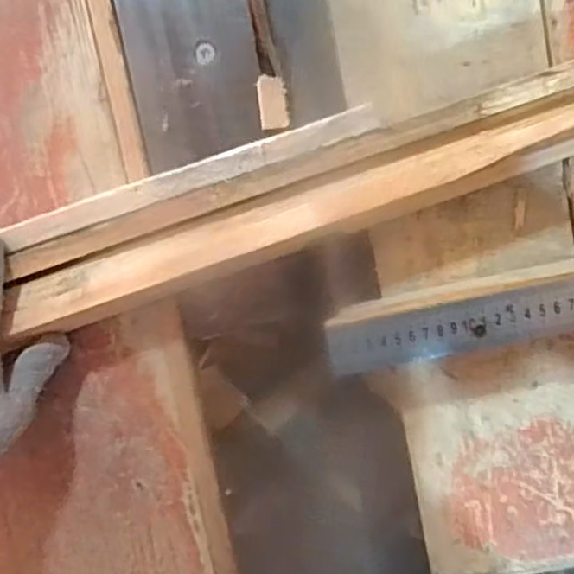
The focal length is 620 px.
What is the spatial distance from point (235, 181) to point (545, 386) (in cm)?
27.6

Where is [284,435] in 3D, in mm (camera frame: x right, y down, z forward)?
(-2, 310, 1281)

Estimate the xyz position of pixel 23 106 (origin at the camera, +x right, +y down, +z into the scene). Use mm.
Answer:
(-195, -133, 478)

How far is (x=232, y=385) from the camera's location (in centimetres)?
128.0

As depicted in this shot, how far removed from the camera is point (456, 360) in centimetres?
45.2

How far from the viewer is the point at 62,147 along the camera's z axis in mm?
479

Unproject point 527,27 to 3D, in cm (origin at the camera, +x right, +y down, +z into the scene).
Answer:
(17.2, -18.3, 44.1)

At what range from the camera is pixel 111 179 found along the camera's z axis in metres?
0.476

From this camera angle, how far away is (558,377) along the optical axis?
18.09 inches

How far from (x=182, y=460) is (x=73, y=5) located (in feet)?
1.142

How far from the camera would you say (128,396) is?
491 millimetres

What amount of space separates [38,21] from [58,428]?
1.000ft

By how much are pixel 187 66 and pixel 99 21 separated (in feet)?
0.231

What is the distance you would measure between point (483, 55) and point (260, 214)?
0.198 meters

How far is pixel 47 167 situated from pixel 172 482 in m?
0.260

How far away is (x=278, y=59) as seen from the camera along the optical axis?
18.24 inches

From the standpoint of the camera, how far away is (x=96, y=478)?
0.495 m

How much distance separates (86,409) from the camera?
49.2 cm
